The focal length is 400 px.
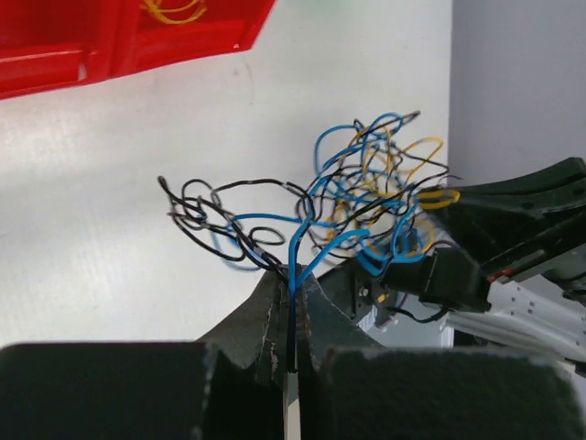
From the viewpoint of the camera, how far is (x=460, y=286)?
1.681 feet

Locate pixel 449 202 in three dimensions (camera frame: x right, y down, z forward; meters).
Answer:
(0.124, -0.014, 0.313)

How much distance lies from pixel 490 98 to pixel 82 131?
69.1cm

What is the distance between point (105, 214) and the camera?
0.897ft

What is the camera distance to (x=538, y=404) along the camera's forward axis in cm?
2.9

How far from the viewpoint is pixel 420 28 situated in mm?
606

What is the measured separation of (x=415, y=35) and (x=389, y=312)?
428 millimetres

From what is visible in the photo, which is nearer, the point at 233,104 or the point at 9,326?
the point at 9,326

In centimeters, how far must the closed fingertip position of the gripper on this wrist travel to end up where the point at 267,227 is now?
25.4

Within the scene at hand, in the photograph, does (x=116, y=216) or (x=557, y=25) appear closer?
(x=116, y=216)

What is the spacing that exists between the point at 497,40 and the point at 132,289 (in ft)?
2.308

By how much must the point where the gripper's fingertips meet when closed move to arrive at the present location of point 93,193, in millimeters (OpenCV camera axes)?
(-133, -38, 116)

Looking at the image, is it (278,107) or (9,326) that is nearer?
(9,326)

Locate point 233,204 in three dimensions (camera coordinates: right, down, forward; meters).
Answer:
(-0.056, -0.013, 0.361)

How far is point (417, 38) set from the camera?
0.600 metres

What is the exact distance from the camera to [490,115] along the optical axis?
28.34 inches

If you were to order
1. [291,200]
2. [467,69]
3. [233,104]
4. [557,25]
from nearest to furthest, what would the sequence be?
1. [233,104]
2. [291,200]
3. [557,25]
4. [467,69]

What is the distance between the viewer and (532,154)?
0.698 meters

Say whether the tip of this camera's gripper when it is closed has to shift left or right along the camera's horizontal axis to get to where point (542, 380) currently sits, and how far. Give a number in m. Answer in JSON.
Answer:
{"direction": "right", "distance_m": 0.021}

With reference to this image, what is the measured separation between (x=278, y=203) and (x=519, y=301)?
1.141 ft

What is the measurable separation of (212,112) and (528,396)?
330 millimetres

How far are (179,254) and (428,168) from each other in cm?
51.3

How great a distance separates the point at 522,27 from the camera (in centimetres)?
64.6

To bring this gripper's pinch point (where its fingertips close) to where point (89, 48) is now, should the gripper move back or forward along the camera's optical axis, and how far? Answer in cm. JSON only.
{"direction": "forward", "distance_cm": 5.6}

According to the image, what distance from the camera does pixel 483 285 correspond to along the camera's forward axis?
51.1 cm

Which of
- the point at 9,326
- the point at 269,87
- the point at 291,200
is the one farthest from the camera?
the point at 291,200

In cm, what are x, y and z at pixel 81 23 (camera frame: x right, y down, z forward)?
(-10.8, -10.0, 20.0)
